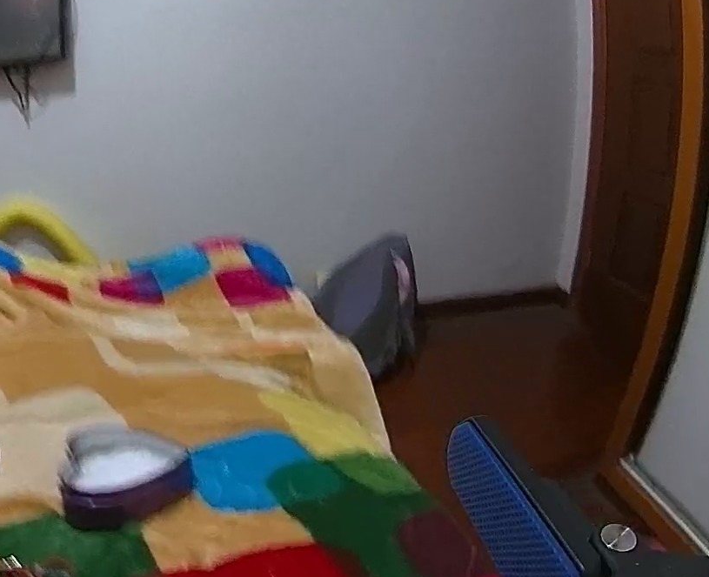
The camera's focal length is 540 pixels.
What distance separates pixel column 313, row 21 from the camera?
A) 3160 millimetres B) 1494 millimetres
B
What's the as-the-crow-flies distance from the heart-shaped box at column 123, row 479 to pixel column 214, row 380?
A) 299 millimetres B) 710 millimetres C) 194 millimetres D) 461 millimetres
C
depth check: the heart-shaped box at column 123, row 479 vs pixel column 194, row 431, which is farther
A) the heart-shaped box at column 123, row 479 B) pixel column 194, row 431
B
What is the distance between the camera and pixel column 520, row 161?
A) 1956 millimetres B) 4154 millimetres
A
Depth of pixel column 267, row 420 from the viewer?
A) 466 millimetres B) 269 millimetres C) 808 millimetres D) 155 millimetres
A
